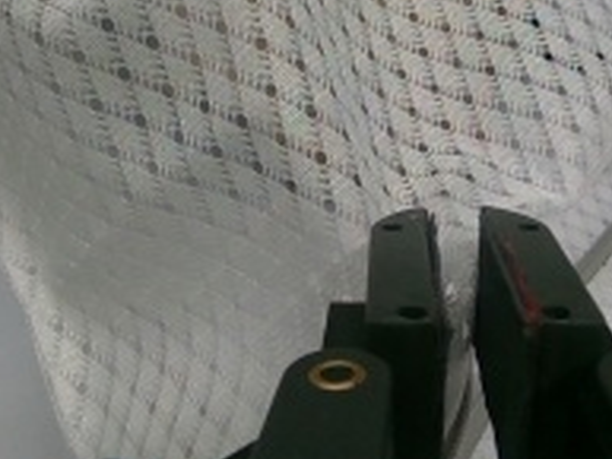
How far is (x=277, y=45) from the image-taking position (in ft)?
0.38

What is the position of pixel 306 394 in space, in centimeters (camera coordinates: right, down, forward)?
(0.0, 1.6, 6.8)

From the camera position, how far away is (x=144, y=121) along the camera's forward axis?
4.88 inches

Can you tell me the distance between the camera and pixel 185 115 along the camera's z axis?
0.12 meters

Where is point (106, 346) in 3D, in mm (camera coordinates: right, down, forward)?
(-42, 25, 154)

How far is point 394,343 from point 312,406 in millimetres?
16

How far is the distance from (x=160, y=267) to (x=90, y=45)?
45 millimetres

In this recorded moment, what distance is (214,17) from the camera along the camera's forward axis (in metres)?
0.11

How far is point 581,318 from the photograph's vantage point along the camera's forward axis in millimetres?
75

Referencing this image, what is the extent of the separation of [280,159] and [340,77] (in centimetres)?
2.2

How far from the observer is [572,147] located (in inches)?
6.13

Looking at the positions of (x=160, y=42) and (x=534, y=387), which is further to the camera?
(x=160, y=42)

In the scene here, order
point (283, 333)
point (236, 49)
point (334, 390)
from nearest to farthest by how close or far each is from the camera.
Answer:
point (334, 390) → point (236, 49) → point (283, 333)

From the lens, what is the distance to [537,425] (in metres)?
0.08

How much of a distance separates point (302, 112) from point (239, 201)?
2.0 cm

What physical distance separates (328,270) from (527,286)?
0.06 m

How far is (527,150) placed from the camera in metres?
0.15

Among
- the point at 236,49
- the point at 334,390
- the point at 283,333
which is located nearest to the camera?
the point at 334,390

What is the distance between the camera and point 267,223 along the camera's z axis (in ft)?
0.43

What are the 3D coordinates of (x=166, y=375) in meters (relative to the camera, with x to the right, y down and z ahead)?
(-0.029, 0.030, 0.148)

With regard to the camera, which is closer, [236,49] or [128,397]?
[236,49]

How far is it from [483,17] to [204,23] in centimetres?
6.7

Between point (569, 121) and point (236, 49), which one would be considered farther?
point (569, 121)
